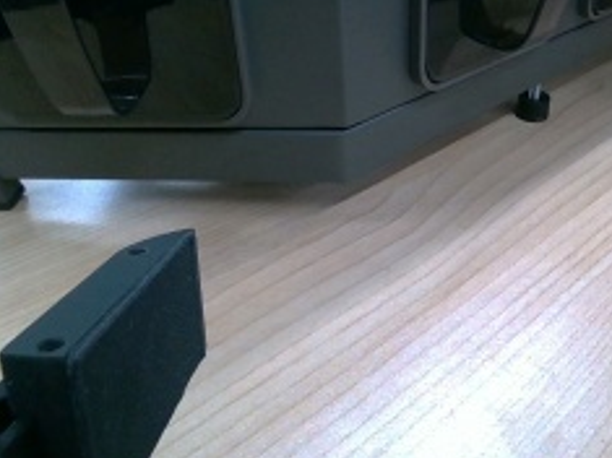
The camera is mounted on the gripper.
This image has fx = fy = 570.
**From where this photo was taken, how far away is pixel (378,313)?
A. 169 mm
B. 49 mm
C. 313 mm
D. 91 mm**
A. 169 mm

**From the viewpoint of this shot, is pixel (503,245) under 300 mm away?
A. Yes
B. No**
A. Yes

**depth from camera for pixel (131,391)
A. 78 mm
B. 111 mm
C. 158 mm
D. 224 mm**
A. 78 mm

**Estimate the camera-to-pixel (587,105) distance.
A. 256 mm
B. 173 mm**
A. 256 mm

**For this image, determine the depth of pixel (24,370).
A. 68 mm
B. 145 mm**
A. 68 mm

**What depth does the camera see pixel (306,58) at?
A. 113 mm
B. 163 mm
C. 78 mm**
B. 163 mm

